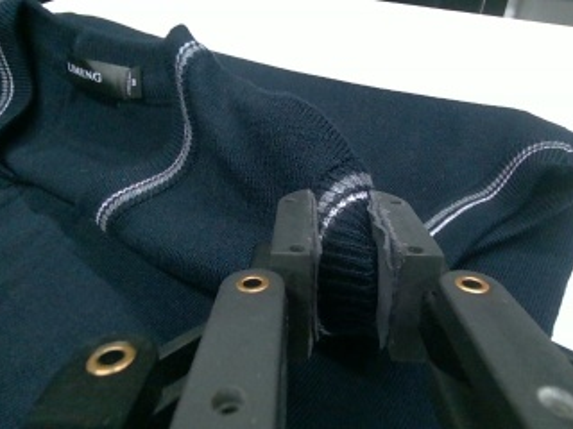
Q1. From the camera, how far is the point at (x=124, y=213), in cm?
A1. 17.3cm

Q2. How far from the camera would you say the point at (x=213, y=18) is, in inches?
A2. 17.6in

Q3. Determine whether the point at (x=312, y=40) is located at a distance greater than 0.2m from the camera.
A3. Yes

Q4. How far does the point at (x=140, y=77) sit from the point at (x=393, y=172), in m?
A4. 0.140m

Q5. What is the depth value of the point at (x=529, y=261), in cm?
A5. 16.1cm

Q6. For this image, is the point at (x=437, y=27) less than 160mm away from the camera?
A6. No

